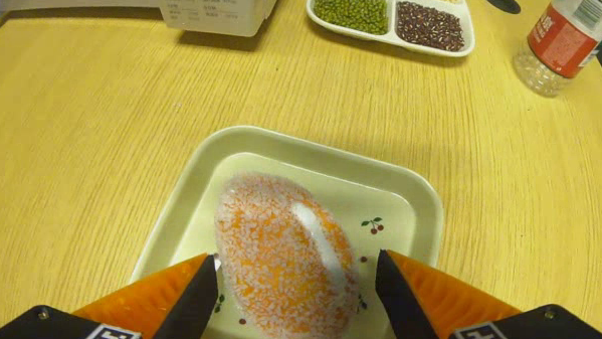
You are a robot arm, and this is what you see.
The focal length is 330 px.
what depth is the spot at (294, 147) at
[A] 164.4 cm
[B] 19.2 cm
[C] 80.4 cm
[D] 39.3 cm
B
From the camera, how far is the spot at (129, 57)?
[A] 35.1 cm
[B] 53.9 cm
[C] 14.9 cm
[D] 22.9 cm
D
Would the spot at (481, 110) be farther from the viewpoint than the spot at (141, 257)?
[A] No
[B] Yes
B
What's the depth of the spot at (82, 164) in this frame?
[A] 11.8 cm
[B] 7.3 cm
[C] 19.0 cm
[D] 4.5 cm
C
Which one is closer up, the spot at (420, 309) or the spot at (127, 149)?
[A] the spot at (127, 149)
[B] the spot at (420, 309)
B
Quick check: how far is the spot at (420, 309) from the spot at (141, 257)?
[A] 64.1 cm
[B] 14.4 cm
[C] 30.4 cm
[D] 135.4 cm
B
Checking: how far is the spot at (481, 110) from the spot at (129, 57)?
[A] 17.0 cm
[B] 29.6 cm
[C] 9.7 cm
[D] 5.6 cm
B
